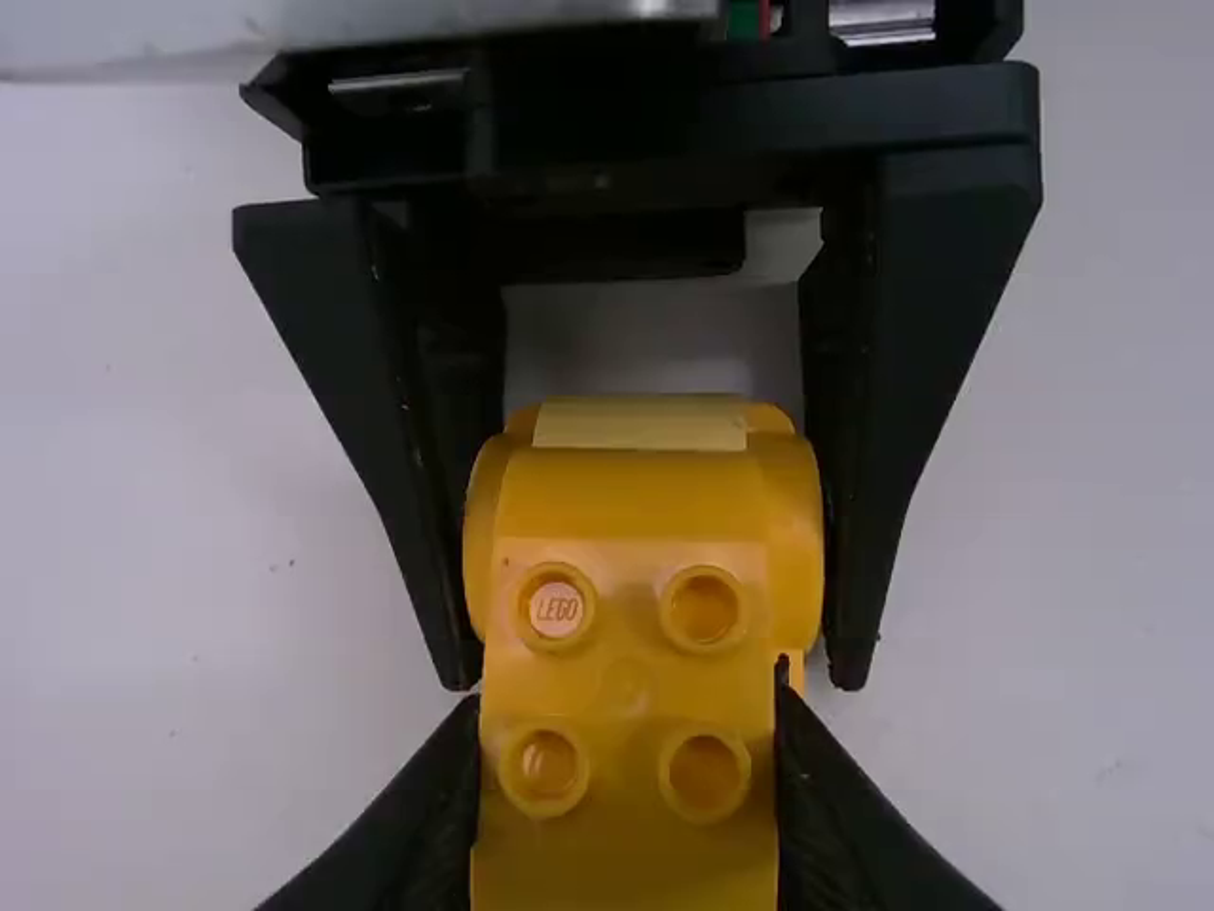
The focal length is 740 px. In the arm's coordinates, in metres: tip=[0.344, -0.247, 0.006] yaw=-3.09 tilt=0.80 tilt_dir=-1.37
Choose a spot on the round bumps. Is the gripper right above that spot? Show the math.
Round bumps: pixel (706, 610)
Spot straight below the gripper: (627, 731)
Offset right in the picture ≈ 0.011 m
Offset up in the picture ≈ 0.014 m
Picture right, in the arm's axes = (cos(yaw), sin(yaw)) = (cos(-3.09), sin(-3.09)) = (-0.999, -0.052)
Picture up, in the arm's axes = (-sin(yaw), cos(yaw)) = (0.052, -0.999)
Move = offset right * picture right + offset up * picture up = 0.011 * (-0.999, -0.052) + 0.014 * (0.052, -0.999) = (-0.010, -0.015) m
Target = tip + move = (0.344, -0.247) + (-0.010, -0.015) = (0.334, -0.262) m
Length of the move = sqrt((-0.010)^2 + (-0.015)^2) = 0.018 m
Lined up (within 0.02 m)? 0.018 < 0.02, so yes
